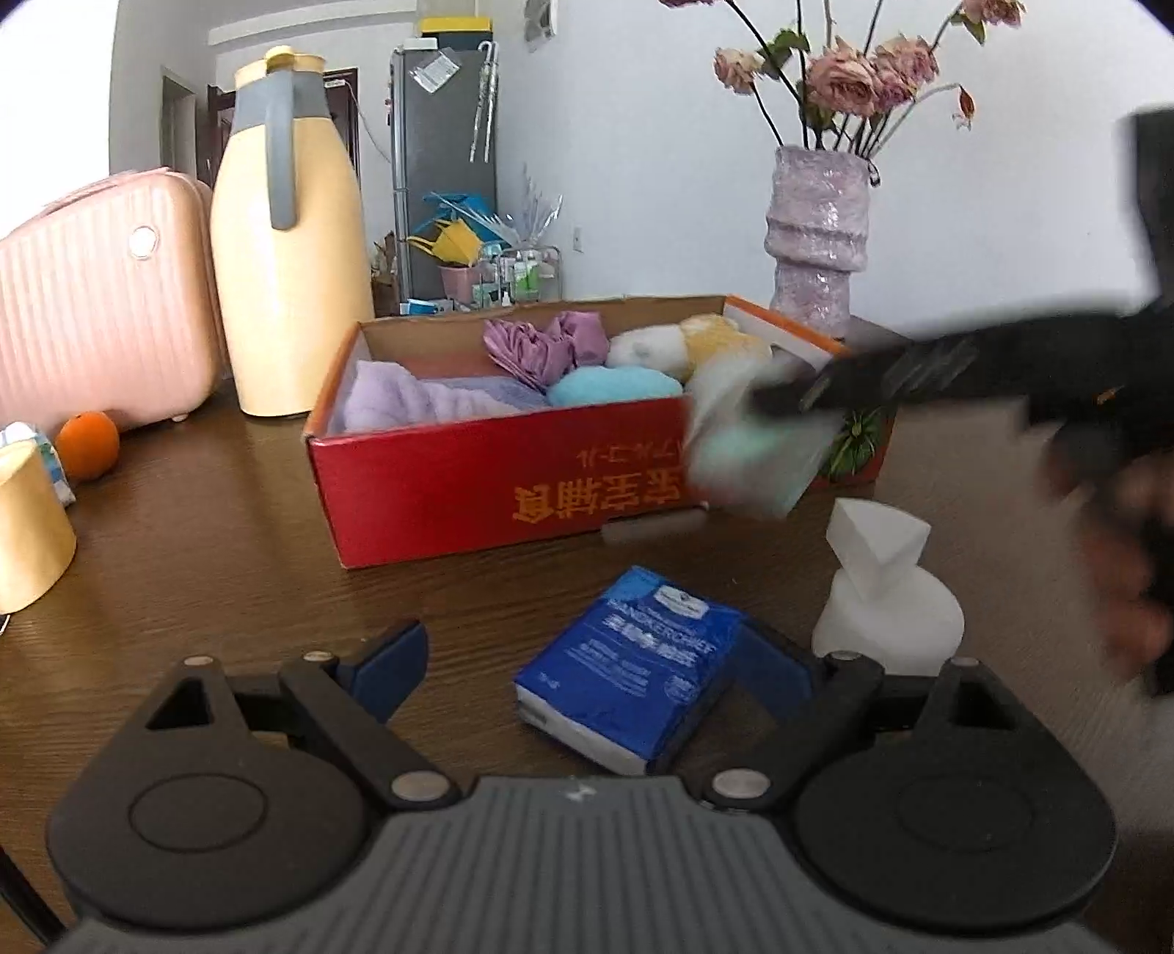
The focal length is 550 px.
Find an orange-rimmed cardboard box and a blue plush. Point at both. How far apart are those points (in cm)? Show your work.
Orange-rimmed cardboard box: at (470, 485), depth ≈ 23.7 cm
Blue plush: at (588, 385), depth ≈ 35.9 cm
Offset across the image ≈ 8.6 cm
Depth offset = 35.9 - 23.7 = 12.2 cm
Total distance = sqrt(offset across the image^2 + depth offset^2) = sqrt(8.6^2 + 12.2^2) = 14.9 cm
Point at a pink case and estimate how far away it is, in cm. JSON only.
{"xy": [140, 253], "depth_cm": 31.5}
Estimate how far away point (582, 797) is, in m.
0.056
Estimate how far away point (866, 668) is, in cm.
8.9
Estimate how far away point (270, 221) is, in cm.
32.4
